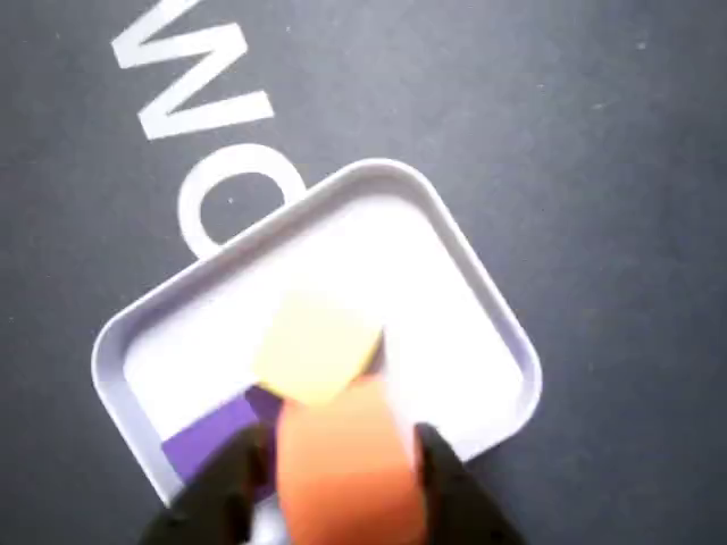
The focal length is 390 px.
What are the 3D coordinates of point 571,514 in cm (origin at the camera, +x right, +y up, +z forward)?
(6.3, -7.1, 11.8)

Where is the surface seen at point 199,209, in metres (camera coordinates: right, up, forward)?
(-0.049, 0.021, 0.120)

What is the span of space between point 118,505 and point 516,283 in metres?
0.143

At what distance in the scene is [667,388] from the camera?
11.5 cm

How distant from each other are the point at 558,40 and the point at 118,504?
19.4cm

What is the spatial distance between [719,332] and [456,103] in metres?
0.101

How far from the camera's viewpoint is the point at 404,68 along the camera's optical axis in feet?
0.372

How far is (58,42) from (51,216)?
54 millimetres

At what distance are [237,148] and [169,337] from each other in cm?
6.0

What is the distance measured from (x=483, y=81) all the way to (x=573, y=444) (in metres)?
0.109

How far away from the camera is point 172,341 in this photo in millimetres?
119

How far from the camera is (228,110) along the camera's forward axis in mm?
118

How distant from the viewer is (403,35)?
4.45 inches

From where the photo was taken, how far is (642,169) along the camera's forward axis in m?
0.112

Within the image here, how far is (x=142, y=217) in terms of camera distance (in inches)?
4.78

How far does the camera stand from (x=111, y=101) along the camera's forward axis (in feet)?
0.395

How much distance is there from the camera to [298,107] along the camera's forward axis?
0.380 ft

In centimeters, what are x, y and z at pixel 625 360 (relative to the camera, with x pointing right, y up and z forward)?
(7.7, -2.4, 11.5)
